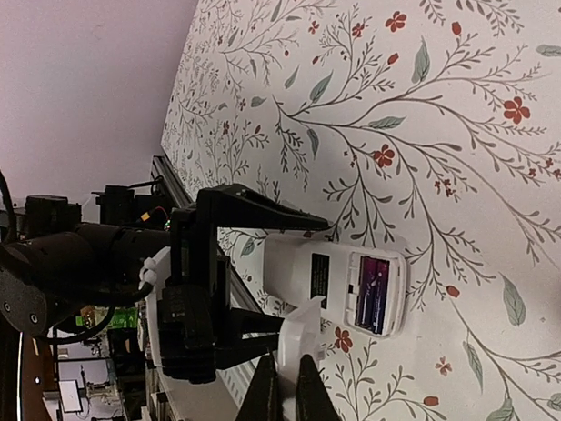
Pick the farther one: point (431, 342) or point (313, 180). point (313, 180)
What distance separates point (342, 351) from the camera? 209 mm
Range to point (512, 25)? 111 mm
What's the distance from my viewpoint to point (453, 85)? 146 mm
